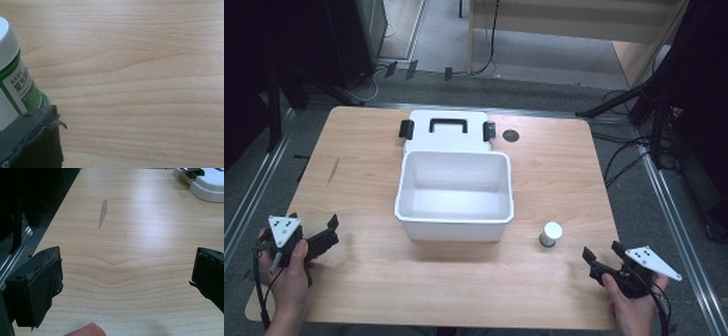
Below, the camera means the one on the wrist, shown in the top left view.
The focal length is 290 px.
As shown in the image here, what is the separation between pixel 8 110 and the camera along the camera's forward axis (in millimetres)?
154

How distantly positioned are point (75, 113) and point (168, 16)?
0.360 feet

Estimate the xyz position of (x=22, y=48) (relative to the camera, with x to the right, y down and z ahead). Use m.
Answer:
(-0.067, -0.026, 0.232)

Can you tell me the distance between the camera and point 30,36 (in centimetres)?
24.4

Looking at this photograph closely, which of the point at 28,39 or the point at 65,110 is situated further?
the point at 28,39

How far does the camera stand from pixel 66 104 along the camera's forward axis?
6.92 inches

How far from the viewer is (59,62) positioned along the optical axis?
0.686 feet

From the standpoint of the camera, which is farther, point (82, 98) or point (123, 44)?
point (123, 44)

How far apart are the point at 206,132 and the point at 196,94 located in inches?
1.05

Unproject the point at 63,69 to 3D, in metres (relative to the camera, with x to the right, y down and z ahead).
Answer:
(-0.032, -0.009, 0.202)

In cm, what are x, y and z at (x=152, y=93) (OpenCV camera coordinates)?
(2.3, 0.6, 16.7)

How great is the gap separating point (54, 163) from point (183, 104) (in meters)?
0.09

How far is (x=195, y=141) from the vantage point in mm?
136

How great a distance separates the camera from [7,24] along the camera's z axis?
0.480ft

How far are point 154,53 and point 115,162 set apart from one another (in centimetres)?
8.5

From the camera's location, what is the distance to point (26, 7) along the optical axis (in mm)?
286

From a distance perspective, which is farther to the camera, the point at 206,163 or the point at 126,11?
the point at 126,11

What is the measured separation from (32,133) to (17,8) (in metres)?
0.23

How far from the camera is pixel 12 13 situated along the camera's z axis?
0.28 metres

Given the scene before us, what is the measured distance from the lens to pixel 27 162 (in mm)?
73

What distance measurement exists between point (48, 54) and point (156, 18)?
8.5 cm

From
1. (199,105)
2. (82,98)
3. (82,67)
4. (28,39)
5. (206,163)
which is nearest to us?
(206,163)

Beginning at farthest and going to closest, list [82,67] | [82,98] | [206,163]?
[82,67], [82,98], [206,163]
